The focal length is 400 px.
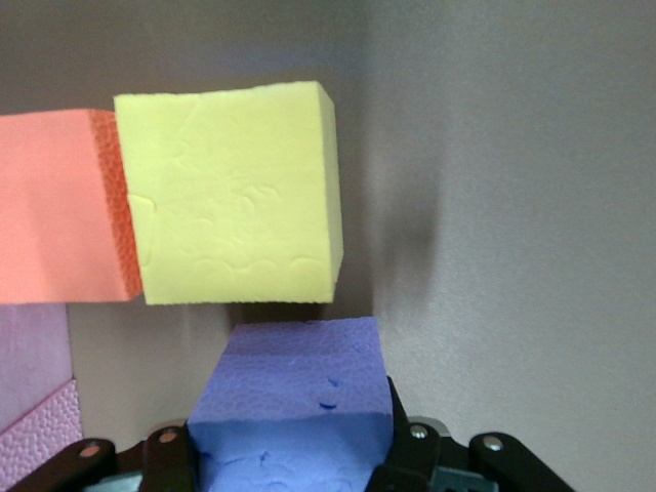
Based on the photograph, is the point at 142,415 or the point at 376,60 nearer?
the point at 376,60

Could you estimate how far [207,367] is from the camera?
0.198m

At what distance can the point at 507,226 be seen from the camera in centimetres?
17.0

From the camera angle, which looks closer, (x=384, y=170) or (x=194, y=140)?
(x=194, y=140)

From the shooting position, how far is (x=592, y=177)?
16.3cm

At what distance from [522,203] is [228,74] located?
0.445 ft

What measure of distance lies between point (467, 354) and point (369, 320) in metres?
0.053

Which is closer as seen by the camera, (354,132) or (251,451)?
(251,451)

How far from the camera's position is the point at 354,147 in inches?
6.62

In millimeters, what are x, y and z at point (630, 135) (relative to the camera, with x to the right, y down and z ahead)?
(121, -45, 158)

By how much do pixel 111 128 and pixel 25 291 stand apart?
2.39 inches

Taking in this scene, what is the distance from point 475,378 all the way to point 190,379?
0.140 meters

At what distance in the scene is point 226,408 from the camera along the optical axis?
112 millimetres

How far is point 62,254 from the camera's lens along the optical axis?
124mm

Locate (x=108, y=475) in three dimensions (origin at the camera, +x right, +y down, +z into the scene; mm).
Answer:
(-58, 59, 103)

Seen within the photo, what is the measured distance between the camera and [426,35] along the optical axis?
0.513ft

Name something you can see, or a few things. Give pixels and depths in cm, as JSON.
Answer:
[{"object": "yellow block", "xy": [231, 195], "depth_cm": 11.6}, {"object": "purple block", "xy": [292, 405], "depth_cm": 11.1}]

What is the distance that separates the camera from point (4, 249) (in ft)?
0.411
